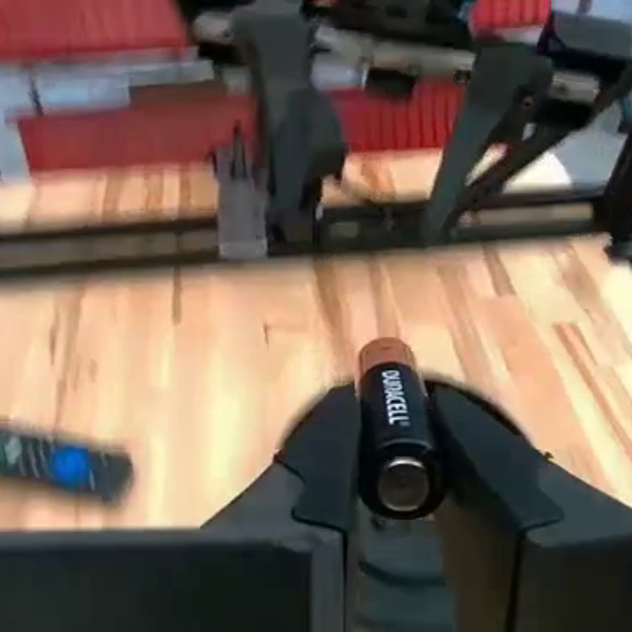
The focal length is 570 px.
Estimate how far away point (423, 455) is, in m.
0.083
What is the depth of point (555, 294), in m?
0.620
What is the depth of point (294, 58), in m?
0.244
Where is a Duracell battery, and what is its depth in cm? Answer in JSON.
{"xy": [401, 473], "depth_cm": 8.2}
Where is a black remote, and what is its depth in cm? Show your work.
Pixel: (7, 450)
Edges: (37, 483), (49, 436)
Apparent size = √((49 - 37)² + (483 - 436)²) = 49 px
Actual size ≈ 3.8 cm
Depth = focal length × actual size / apparent size = 570 × 3.8 / 49 = 44.2 cm
